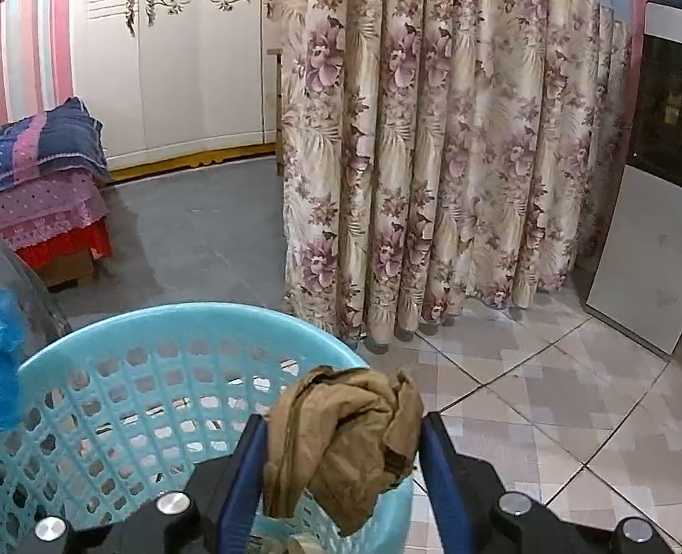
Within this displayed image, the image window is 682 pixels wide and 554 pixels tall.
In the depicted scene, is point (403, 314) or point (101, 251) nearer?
point (403, 314)

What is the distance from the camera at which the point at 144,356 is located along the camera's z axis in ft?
0.914

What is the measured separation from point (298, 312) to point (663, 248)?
1.028 m

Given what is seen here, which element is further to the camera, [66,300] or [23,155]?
[66,300]

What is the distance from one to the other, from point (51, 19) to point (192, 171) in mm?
1681

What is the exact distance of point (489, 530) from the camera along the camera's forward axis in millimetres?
65

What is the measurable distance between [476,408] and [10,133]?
180.7 cm

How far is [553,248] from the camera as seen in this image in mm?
1089

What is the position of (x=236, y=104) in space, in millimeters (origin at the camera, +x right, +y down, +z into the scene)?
(-686, -1152, 2620)

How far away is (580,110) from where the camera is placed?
92.0 centimetres

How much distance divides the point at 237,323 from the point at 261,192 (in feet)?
6.403

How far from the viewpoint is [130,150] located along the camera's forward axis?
7.751ft

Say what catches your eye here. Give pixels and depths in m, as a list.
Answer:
- floral curtain (446, 148): 0.851 m
- crumpled brown paper wad (340, 445): 0.107 m

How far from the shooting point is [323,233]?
0.809 m

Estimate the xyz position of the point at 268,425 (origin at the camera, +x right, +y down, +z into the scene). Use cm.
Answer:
(-2.0, 4.0, 11.1)

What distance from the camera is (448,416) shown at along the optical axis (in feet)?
2.828

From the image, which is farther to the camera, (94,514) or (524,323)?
(524,323)

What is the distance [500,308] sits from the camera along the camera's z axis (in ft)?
3.702
